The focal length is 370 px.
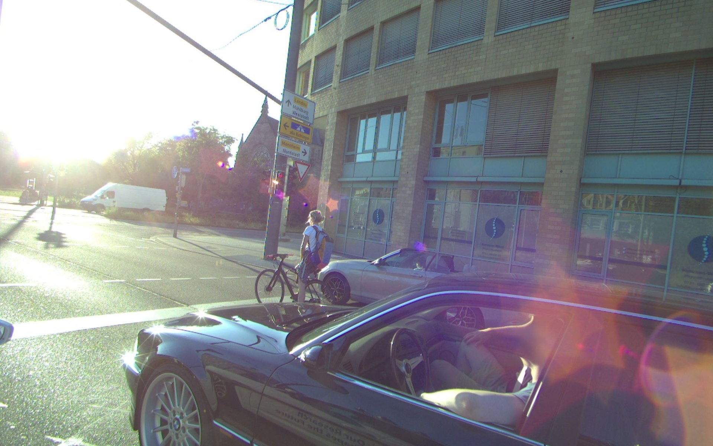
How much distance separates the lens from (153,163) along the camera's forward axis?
239 feet

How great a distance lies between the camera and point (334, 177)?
60.7ft

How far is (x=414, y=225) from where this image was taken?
14.5 metres

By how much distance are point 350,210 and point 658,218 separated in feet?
38.9

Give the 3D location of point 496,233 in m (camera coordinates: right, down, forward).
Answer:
(4.84, 0.03, 12.81)

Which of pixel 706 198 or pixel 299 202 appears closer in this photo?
pixel 706 198

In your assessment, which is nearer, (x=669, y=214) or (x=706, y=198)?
(x=706, y=198)

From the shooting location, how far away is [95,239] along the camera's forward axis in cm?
1358

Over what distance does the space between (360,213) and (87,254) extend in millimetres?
10754

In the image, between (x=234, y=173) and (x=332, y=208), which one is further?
(x=234, y=173)

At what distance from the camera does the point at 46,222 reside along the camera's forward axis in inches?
668

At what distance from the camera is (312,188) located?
76956 millimetres

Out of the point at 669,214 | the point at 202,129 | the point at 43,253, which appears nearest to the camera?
the point at 43,253

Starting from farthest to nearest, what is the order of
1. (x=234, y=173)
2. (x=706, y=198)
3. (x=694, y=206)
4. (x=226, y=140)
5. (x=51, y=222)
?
1. (x=226, y=140)
2. (x=234, y=173)
3. (x=51, y=222)
4. (x=694, y=206)
5. (x=706, y=198)

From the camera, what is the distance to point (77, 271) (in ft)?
24.2

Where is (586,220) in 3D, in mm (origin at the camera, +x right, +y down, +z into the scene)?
(6959, -369, 11178)

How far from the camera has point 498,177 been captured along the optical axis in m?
12.6

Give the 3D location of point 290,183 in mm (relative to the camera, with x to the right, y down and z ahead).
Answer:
(-4284, -3021, 23318)

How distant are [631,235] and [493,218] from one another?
3.91 meters

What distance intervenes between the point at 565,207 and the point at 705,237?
333 cm

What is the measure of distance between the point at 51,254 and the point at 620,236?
15.2m

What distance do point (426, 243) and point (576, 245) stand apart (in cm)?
523

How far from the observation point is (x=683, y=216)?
32.3ft
